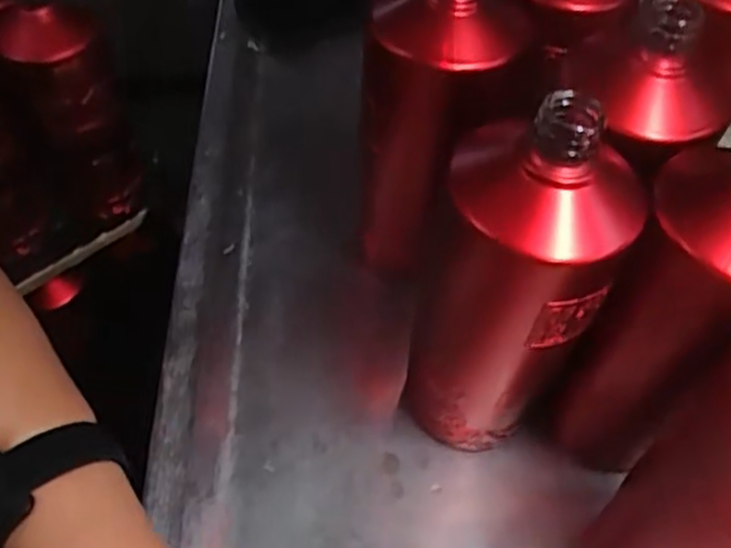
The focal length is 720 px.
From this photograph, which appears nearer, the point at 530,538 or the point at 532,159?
the point at 532,159

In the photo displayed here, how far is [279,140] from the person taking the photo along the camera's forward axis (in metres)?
0.540

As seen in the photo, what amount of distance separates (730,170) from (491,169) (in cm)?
10.0

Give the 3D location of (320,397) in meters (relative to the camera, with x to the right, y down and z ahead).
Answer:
(-0.027, 0.074, 0.430)

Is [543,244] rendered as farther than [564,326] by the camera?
No

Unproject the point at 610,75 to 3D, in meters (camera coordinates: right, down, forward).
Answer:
(0.123, -0.100, 0.363)

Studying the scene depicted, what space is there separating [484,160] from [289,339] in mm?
204

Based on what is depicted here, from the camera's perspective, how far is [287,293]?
0.479m

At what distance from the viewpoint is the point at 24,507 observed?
0.984 ft

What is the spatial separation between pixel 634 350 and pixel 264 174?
0.984 feet

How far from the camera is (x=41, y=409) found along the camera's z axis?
32.2 cm

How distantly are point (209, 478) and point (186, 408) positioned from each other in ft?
0.151

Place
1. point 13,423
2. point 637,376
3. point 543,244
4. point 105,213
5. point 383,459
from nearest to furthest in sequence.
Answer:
point 543,244, point 13,423, point 637,376, point 383,459, point 105,213

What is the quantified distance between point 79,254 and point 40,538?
41.6 centimetres

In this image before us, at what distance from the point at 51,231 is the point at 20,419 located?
42.3 cm

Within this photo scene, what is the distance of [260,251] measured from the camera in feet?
1.631

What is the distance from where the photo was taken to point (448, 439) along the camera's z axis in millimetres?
412

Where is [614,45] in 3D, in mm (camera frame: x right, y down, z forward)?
(126, -115, 364)

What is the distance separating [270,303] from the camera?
0.474 m

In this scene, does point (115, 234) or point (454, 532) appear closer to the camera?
point (454, 532)

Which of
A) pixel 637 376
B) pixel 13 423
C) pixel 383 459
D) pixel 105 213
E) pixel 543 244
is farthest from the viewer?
pixel 105 213

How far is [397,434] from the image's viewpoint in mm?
416

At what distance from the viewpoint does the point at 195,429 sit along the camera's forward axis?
411 millimetres
